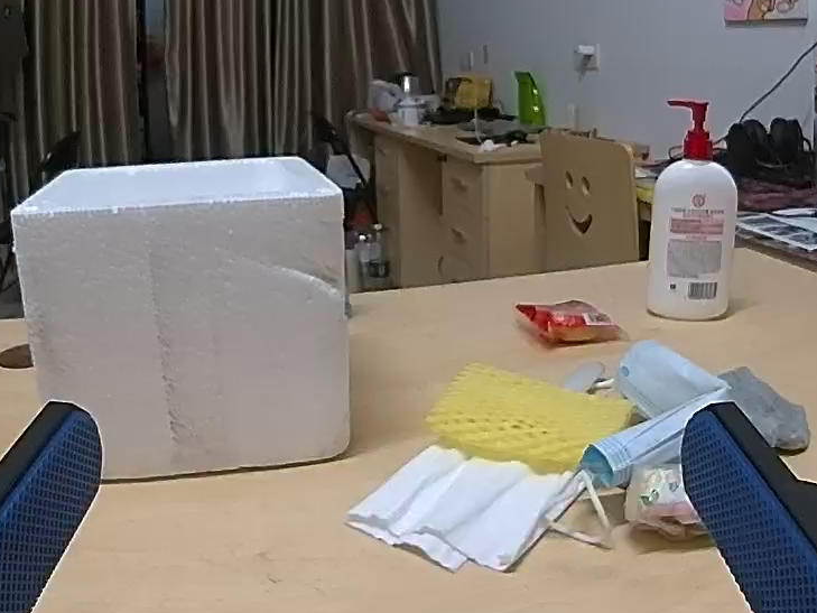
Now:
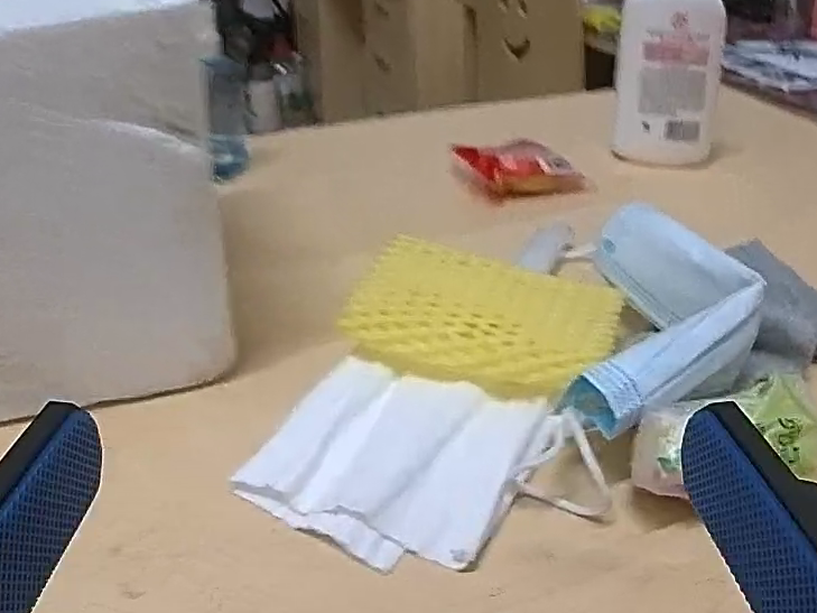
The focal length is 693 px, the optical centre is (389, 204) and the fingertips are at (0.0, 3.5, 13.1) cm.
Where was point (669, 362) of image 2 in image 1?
[653, 437]
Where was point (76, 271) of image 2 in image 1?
[248, 369]
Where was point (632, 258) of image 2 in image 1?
[641, 379]
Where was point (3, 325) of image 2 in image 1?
[187, 403]
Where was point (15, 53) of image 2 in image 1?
[223, 216]
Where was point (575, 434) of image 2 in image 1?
[588, 488]
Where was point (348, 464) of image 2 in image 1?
[430, 506]
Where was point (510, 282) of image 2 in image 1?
[551, 396]
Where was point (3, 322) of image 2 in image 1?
[187, 401]
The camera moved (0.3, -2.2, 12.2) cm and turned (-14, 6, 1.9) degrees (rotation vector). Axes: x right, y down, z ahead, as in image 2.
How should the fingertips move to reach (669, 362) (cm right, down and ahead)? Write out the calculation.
Same point in image 1: (653, 437)
Lens distortion: too large to triangulate
Depth ≈ 21.6 cm
Right of the camera ≈ 9.5 cm
Down from the camera ≈ 5.3 cm
From the fingertips = (right, down, depth) − fingertips = (9.5, 5.3, 21.6) − (0.0, 3.5, 13.1) = (9.5, 1.8, 8.5) cm
If I closed now, would that point be between the fingertips? no
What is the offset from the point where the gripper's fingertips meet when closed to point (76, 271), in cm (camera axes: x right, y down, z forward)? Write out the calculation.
Same point in image 1: (248, 369)
Lens distortion: too large to triangulate
Depth ≈ 23.7 cm
Right of the camera ≈ -11.6 cm
Down from the camera ≈ 2.5 cm
From the fingertips = (right, down, depth) − fingertips = (-11.6, 2.5, 23.7) − (0.0, 3.5, 13.1) = (-11.6, -1.0, 10.6) cm
If I closed now, would that point be between the fingertips? no
